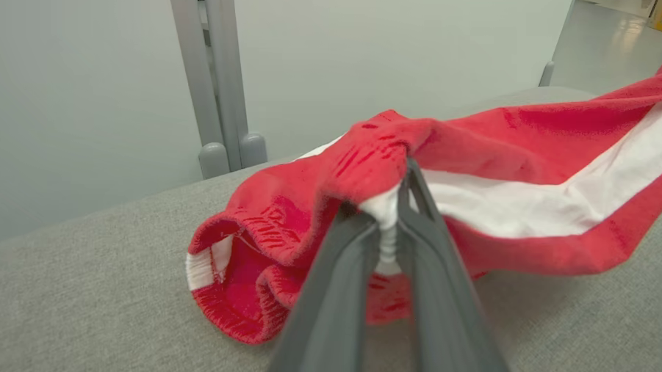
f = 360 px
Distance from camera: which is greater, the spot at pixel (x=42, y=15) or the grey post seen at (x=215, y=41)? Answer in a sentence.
The grey post seen at (x=215, y=41) is more distant.
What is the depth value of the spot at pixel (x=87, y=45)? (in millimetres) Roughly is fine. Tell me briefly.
442 millimetres from the camera.
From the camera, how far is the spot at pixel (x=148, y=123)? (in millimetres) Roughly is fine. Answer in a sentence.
It's roughly 534 millimetres from the lens.
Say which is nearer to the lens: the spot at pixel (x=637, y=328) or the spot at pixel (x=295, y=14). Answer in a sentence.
The spot at pixel (x=637, y=328) is closer.
